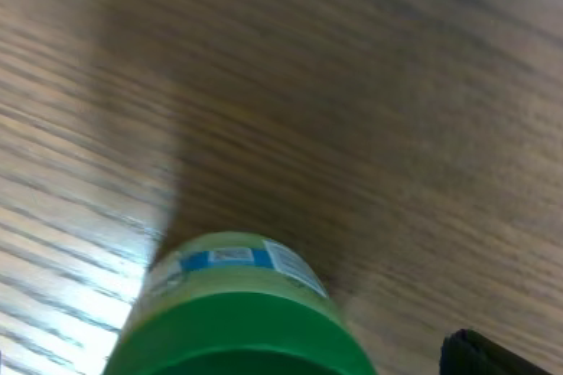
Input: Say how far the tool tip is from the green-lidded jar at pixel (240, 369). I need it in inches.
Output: 0.5
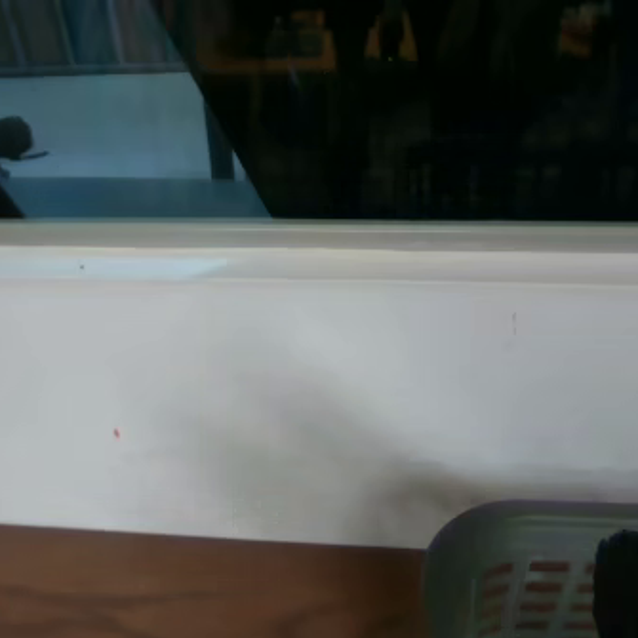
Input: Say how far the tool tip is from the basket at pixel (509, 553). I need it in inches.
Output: 14.1
